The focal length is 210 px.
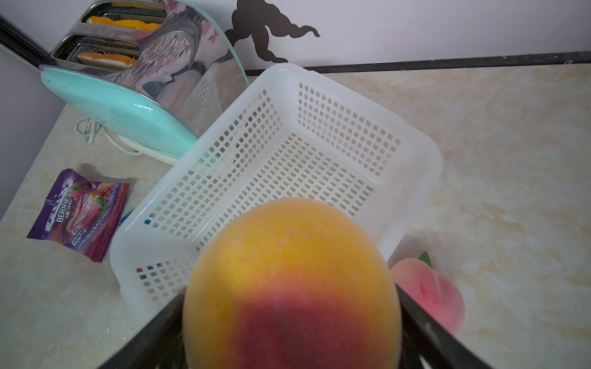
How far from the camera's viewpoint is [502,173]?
1.001 feet

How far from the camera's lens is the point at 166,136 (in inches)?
10.86

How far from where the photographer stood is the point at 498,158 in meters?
0.313

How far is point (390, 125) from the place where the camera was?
0.253m

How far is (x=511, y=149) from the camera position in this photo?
314mm

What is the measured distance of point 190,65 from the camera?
0.900 feet

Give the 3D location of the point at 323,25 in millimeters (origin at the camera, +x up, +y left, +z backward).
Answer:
(269, -65, -389)

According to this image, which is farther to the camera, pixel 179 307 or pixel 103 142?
pixel 103 142

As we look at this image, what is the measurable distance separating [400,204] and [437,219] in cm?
12.1

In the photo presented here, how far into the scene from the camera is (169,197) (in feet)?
0.951

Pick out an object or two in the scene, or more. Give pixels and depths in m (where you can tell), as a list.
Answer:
- white basket (425,160): 0.233 m
- yellow-red peach (288,255)

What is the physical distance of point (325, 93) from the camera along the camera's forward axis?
28.9 cm

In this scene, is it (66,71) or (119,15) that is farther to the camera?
(119,15)

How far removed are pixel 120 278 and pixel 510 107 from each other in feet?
1.989

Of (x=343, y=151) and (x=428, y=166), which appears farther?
(x=343, y=151)

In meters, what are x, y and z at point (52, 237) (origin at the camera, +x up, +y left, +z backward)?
(-0.103, 0.436, -0.381)

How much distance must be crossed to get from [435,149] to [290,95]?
21.4 cm

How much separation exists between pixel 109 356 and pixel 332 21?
0.637 m
